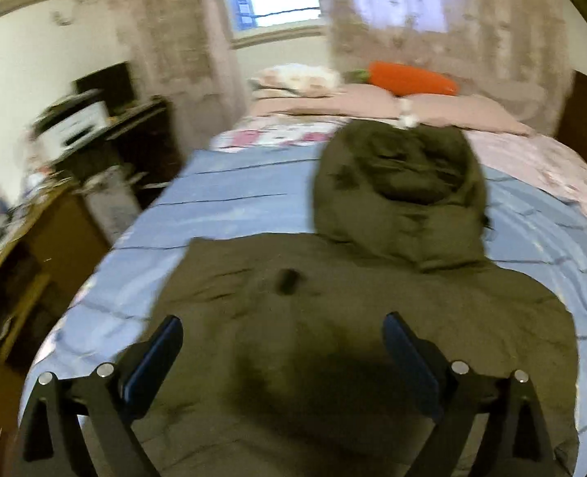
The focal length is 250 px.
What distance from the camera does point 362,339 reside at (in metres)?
0.188

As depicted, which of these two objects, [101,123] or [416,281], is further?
[101,123]

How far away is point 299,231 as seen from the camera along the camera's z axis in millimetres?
434

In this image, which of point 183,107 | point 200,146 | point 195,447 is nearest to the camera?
point 195,447

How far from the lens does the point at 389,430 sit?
14.1 centimetres

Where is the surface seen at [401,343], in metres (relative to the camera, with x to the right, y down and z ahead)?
(0.044, 0.042, 0.089)

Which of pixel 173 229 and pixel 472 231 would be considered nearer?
pixel 472 231

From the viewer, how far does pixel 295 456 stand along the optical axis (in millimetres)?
167

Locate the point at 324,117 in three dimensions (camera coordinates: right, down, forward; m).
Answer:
(0.131, -0.504, 0.958)

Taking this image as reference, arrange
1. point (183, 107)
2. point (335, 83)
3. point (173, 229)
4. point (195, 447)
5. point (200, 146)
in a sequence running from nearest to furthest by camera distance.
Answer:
point (195, 447) < point (173, 229) < point (335, 83) < point (183, 107) < point (200, 146)

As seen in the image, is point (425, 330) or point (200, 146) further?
point (200, 146)

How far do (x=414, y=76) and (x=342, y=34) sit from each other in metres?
0.428

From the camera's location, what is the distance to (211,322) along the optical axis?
0.246 metres

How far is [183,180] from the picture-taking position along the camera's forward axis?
694 millimetres

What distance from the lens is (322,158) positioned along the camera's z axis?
0.403 m

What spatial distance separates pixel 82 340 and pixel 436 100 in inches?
55.05

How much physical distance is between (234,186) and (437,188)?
457 millimetres

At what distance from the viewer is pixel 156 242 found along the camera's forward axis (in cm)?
47.9

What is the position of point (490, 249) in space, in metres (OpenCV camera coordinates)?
(0.347, 0.017, 0.341)

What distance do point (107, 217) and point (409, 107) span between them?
5.188ft

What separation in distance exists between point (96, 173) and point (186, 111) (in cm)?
69.9

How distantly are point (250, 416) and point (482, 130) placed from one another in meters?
1.233

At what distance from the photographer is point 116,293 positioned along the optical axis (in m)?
0.377
